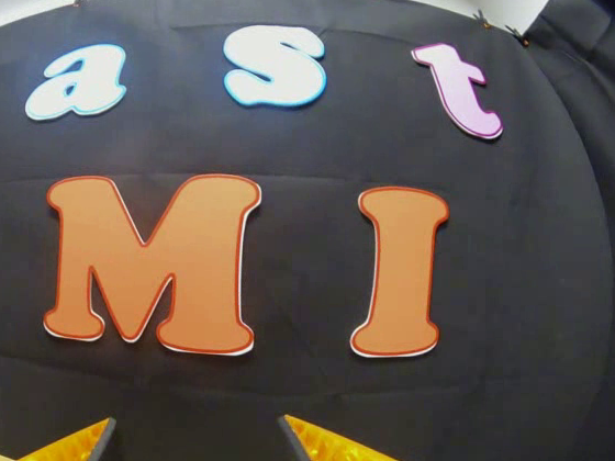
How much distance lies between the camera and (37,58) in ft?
1.670

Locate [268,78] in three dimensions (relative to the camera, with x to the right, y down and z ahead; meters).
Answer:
(-0.047, -0.302, 0.566)

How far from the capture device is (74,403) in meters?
0.428

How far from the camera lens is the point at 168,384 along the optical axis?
0.458m

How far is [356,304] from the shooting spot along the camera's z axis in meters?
0.515

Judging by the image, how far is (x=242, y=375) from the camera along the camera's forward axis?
0.477 meters

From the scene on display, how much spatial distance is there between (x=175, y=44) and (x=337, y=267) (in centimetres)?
54.1

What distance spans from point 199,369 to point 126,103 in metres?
0.520

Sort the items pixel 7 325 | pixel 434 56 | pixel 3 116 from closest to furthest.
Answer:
pixel 7 325
pixel 3 116
pixel 434 56

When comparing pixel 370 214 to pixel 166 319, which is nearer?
pixel 166 319

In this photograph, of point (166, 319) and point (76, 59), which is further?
point (76, 59)

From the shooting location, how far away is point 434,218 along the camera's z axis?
1.821ft

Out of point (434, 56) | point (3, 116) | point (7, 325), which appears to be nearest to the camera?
point (7, 325)

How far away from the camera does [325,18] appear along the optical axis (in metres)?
0.617

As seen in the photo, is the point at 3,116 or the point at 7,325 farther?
the point at 3,116

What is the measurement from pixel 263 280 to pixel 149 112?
36.6cm

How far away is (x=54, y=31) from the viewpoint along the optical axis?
52.5cm

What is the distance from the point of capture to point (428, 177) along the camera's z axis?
57.3cm

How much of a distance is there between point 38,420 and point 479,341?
82.5 centimetres

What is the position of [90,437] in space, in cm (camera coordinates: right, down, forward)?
(-7.8, 9.3, 9.5)

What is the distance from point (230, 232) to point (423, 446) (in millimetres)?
561

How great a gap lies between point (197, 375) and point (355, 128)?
0.512m

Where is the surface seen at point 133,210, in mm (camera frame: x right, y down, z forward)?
(-259, -40, 482)
